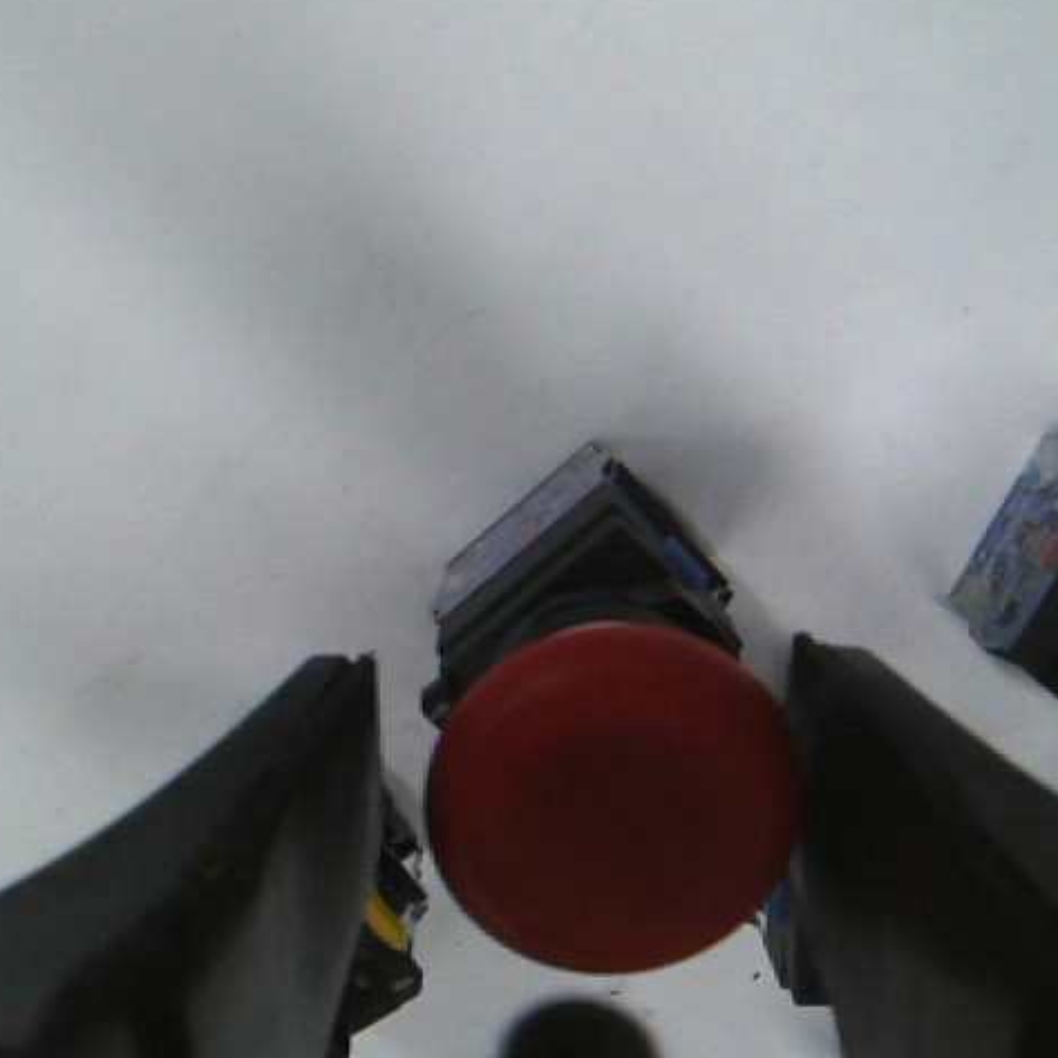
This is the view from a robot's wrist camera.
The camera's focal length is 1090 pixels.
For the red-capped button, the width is 37 mm.
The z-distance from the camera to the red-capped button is 108 mm.
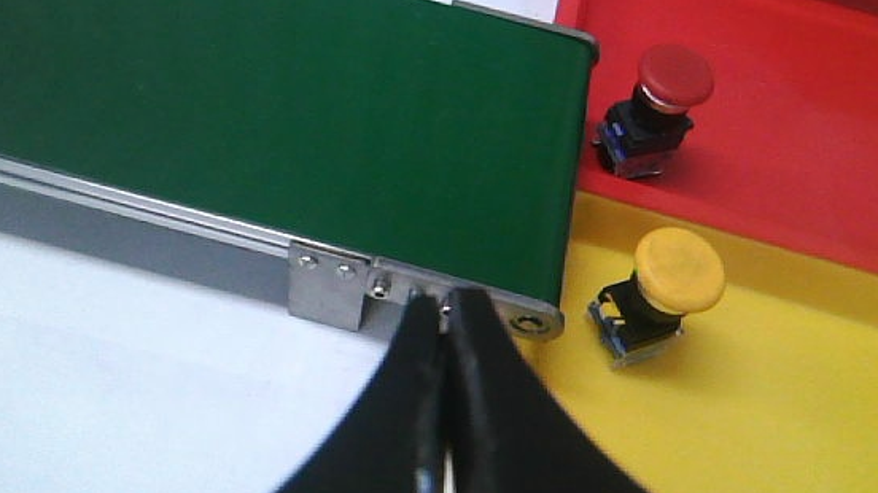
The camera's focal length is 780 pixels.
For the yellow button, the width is 35 mm.
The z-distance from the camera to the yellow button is 317 mm.
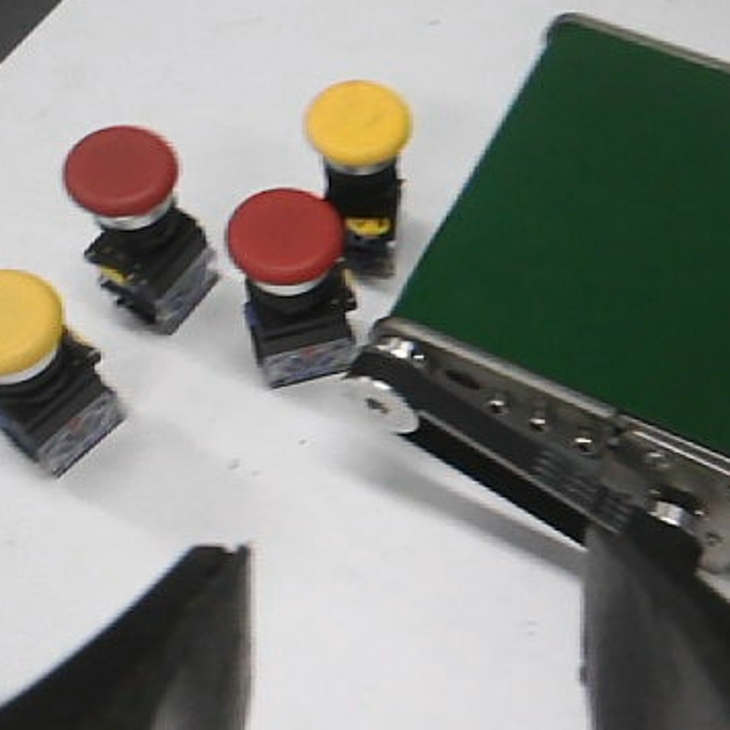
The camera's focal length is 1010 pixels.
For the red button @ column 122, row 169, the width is 37 mm.
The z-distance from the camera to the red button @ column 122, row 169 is 337 mm.
